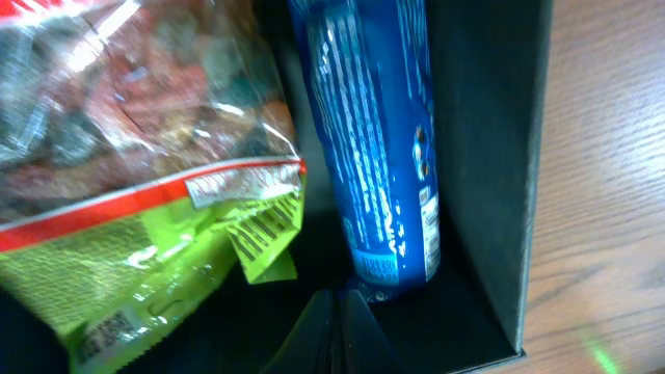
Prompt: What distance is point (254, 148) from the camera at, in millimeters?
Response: 126

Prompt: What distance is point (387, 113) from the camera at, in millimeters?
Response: 112

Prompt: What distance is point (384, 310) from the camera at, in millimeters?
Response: 147

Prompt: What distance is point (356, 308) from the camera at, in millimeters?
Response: 79

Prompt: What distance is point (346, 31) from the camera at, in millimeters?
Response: 101

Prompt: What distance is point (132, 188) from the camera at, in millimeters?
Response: 129

